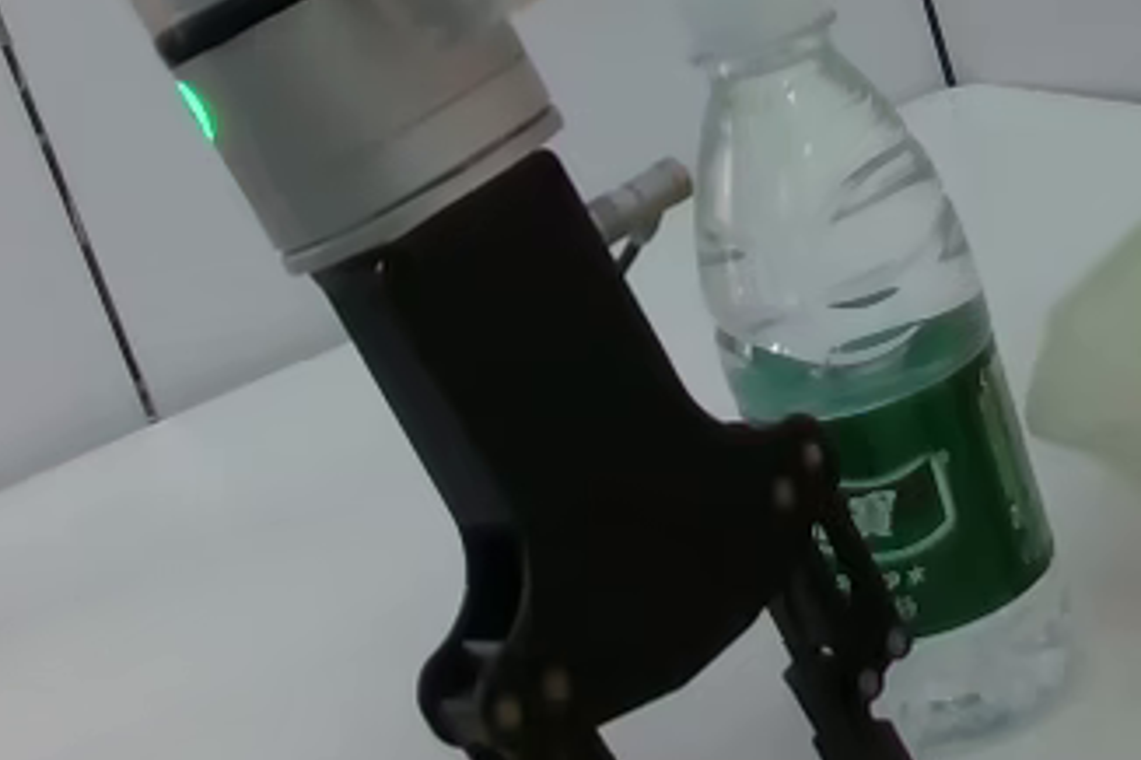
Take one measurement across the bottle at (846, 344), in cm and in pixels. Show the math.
Physical span: about 5.8 cm
Opposite edges: (728, 381), (986, 301)
Apparent span = sqrt((986 - 728)^2 + (381 - 301)^2) = 270 px
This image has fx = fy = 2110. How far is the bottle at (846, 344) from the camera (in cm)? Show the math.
Depth = focal length * physical span / apparent span = 2110 * 5.8 / 270 = 45.3 cm
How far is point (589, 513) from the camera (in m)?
0.347
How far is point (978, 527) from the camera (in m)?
0.453
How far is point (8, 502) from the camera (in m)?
0.834
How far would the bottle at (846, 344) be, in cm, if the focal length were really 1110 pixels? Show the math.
Depth = focal length * physical span / apparent span = 1110 * 5.8 / 270 = 23.8 cm
